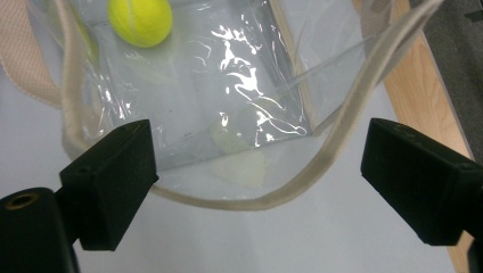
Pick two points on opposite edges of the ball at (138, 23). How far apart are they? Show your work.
True span ≈ 6.4 cm
Opposite edges: (111, 23), (171, 23)
Span in pixels = 171 − 111 = 60 px
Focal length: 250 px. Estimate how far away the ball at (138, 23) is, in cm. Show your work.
Depth = focal length × true span / span in pixels = 250 × 6.4 / 60 = 26.7 cm
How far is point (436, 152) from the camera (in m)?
0.07
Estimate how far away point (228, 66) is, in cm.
31.4
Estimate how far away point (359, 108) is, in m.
0.12
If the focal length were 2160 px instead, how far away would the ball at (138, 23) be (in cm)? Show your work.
Depth = focal length × true span / span in pixels = 2160 × 6.4 / 60 = 230.4 cm
